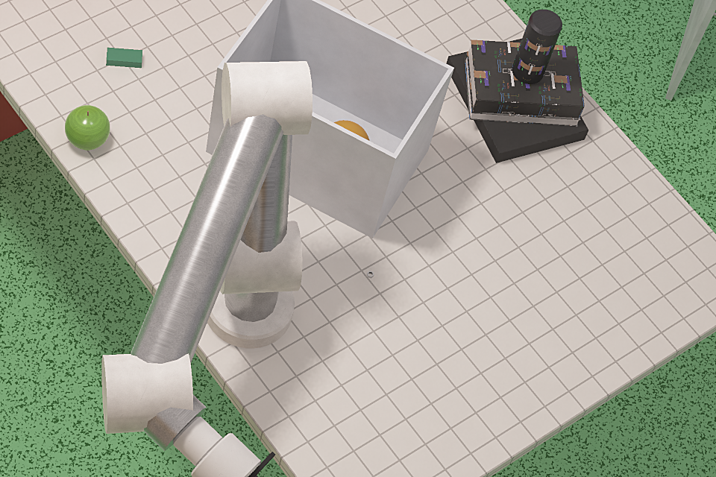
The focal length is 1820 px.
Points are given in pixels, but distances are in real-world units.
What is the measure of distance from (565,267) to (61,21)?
912mm

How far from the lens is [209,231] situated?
2.39m

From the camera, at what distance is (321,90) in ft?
9.68

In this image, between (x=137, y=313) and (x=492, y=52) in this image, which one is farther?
(x=137, y=313)

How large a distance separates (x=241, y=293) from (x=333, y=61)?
0.47 m

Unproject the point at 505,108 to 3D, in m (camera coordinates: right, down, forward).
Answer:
(0.238, -0.210, 2.937)

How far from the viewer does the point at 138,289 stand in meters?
3.49

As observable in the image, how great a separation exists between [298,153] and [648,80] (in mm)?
1410

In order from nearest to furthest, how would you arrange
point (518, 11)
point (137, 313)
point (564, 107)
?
point (564, 107) < point (137, 313) < point (518, 11)

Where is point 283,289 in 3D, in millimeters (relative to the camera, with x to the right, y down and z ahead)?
(-107, 73, 2600)

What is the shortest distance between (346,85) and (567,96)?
35.9 centimetres

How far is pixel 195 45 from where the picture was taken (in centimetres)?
299.0

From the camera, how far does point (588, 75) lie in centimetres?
393.8

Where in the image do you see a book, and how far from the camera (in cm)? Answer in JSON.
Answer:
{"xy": [517, 95], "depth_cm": 293.2}

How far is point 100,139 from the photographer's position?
2814 millimetres

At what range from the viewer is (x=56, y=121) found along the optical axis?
287.0 cm

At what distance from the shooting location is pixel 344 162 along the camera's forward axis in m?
2.72

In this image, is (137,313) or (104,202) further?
(137,313)
